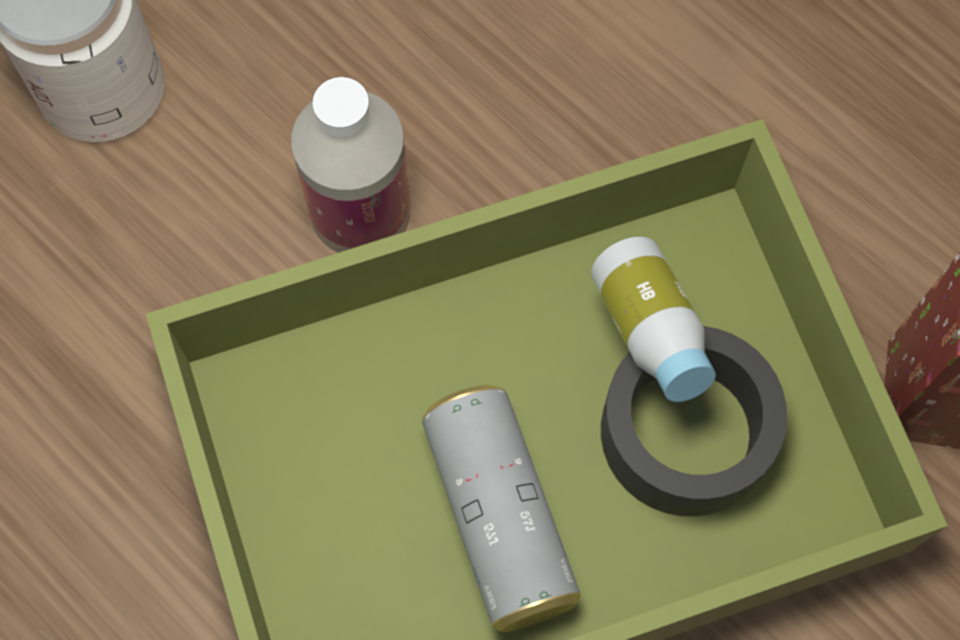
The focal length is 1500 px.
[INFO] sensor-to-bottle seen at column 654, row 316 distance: 0.831 m.
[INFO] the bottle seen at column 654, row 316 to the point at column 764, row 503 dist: 0.145 m.
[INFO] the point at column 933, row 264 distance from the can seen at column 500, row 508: 0.327 m.
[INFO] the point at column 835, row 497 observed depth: 0.891 m.
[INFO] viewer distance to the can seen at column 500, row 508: 0.835 m.
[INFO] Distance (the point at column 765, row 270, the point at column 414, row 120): 0.246 m.
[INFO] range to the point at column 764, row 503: 0.890 m.
